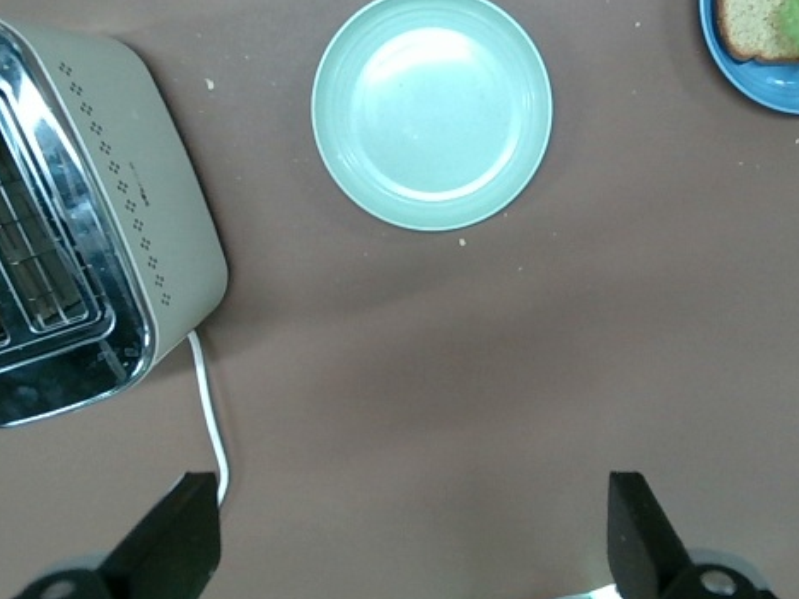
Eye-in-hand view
If the gripper moved sideways into the toaster, which side of the gripper, left or right, would lead into the contact, as the camera sees it?
left

If the camera rolled a full turn around its lens axis, which side of the image would the toaster be on, left or right?
left

